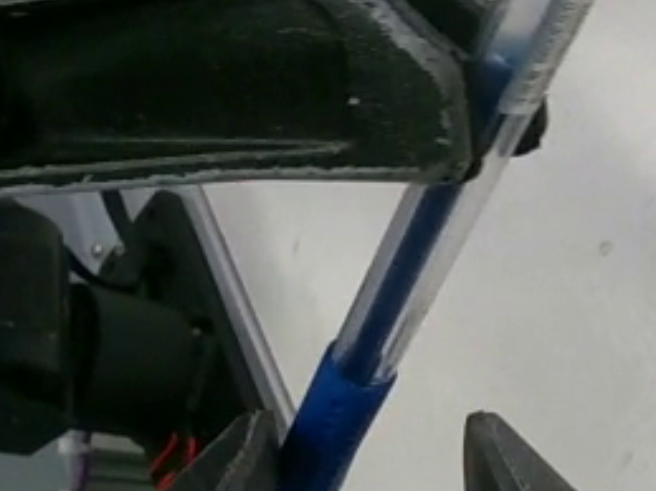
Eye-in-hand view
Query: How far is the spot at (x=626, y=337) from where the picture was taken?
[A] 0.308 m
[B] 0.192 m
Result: [A]
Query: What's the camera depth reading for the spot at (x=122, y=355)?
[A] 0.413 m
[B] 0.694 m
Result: [A]
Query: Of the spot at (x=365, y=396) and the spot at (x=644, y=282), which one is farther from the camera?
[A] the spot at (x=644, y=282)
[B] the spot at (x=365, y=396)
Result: [A]
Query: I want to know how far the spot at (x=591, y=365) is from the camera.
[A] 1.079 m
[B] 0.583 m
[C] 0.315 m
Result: [C]
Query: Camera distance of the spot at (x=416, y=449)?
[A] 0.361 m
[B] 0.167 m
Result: [A]
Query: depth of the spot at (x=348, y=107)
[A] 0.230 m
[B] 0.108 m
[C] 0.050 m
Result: [B]
